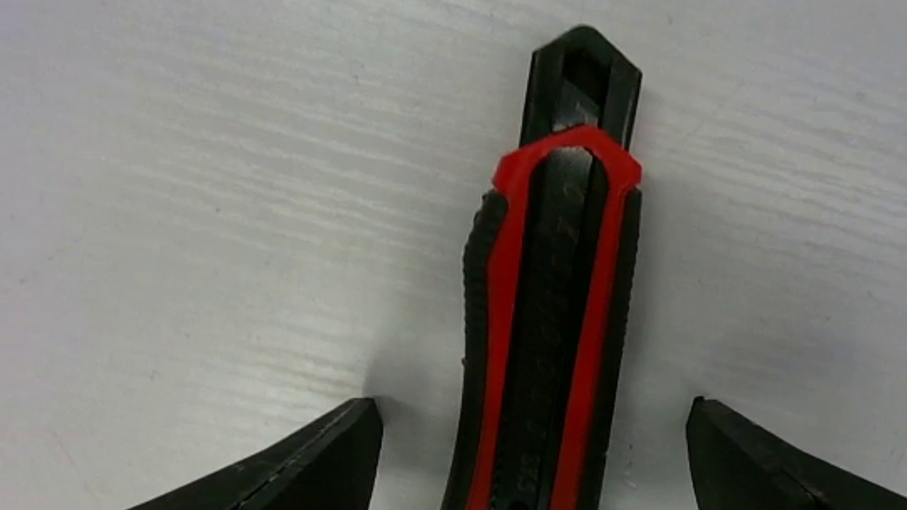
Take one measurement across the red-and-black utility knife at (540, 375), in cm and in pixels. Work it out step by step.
Real span ≈ 3.1 cm
Endpoints: (465, 362), (615, 389)
Span in pixels = √((615 - 465)² + (389 - 362)²) = 152 px
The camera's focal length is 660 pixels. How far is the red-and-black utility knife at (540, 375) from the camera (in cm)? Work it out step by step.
Distance from the camera = focal length × real span / span in pixels = 660 × 3.1 / 152 = 13.5 cm
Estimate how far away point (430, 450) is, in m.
0.152
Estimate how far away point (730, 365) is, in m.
0.144
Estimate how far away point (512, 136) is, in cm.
13.0
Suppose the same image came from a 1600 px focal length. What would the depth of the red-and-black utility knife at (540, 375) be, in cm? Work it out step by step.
Distance from the camera = focal length × real span / span in pixels = 1600 × 3.1 / 152 = 32.6 cm
